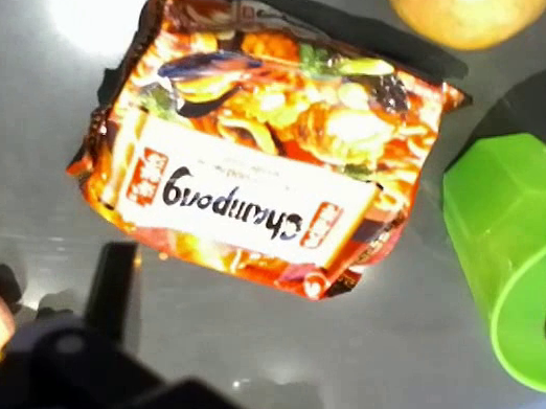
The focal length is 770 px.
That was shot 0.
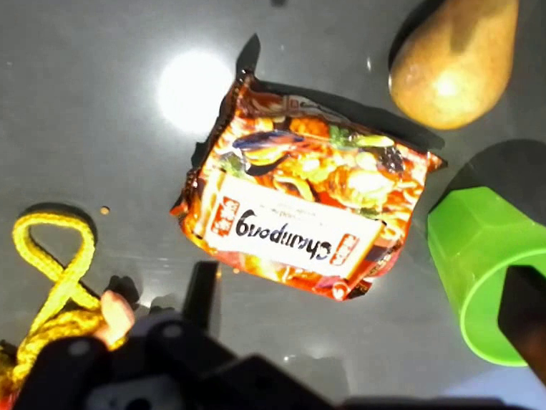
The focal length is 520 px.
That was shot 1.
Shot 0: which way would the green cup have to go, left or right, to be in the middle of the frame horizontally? Left
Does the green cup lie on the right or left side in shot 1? Right
